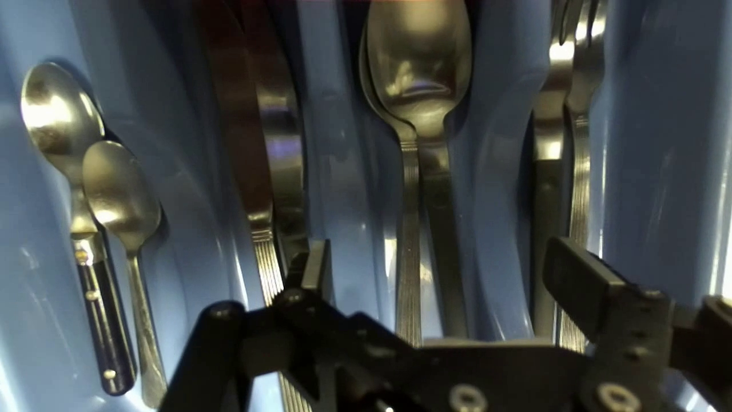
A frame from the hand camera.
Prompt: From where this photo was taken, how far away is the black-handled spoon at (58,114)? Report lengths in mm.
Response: 142 mm

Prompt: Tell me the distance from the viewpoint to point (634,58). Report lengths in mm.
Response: 156 mm

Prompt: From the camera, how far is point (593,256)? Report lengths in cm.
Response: 13.8 cm

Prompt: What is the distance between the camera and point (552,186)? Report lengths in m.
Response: 0.166 m

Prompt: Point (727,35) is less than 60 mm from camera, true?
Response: nope

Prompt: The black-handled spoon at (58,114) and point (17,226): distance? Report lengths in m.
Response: 0.047 m

